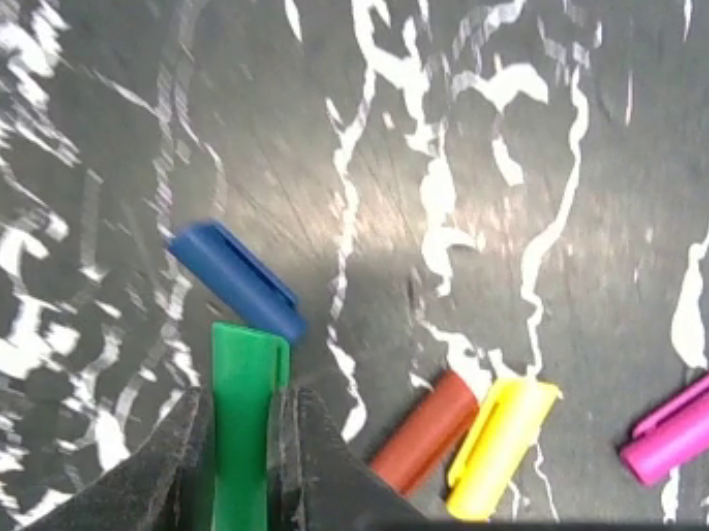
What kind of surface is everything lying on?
A dark surface with white marbled streaks

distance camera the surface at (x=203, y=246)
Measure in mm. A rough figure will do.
209 millimetres

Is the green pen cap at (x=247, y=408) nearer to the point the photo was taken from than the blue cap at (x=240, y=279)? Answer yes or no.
yes

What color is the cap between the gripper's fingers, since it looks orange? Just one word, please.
Green

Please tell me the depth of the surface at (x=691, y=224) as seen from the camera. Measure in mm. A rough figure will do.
222 millimetres

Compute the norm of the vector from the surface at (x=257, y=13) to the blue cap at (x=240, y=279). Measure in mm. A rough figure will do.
72 millimetres

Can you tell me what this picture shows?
A gripper holds a green pen cap above a dark, white-veined surface where blue, reddish-brown, yellow and pink caps are lying.

